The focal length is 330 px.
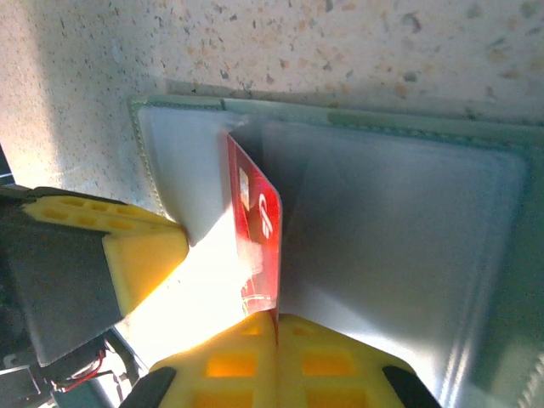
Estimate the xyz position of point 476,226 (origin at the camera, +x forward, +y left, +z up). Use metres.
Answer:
(0.073, -0.045, -0.004)

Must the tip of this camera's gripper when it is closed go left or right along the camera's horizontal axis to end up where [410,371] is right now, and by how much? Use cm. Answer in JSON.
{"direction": "right", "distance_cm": 2.4}

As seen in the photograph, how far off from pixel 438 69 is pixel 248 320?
0.072m

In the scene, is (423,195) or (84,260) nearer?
(423,195)

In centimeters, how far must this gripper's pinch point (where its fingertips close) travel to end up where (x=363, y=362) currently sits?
3.3

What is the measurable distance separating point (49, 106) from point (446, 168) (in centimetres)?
29.8

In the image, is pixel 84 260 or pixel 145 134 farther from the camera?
pixel 145 134

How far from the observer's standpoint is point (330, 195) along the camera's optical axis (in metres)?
0.097

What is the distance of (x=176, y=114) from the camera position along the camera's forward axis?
138mm

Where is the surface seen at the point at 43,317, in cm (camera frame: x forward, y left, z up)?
(12.1, 8.4, -4.0)

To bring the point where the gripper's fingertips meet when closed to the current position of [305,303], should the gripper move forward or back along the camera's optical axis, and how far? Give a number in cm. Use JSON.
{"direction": "forward", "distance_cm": 2.7}

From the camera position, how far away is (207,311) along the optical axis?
18.3 cm

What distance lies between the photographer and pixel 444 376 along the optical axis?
8.7 cm

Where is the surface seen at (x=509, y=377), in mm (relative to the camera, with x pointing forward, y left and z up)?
(78, -56, -40)

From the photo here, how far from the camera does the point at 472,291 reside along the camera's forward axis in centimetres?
7.8

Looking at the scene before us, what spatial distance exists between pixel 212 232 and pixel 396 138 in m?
0.094

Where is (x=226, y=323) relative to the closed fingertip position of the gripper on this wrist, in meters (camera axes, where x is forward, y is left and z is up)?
(0.079, 0.026, -0.025)

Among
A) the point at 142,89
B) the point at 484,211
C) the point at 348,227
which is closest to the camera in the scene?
the point at 484,211

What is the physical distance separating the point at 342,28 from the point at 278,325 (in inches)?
2.86

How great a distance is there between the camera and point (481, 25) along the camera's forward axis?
0.200 feet

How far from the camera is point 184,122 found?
13.6cm

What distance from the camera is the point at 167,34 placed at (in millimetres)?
127

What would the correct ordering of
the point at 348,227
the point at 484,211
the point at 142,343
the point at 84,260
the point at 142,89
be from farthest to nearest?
the point at 142,343 > the point at 142,89 > the point at 84,260 > the point at 348,227 > the point at 484,211

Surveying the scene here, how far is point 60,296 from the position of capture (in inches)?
4.76

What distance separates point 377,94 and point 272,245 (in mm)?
47

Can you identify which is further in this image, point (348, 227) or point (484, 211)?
point (348, 227)

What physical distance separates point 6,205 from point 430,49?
6.10 inches
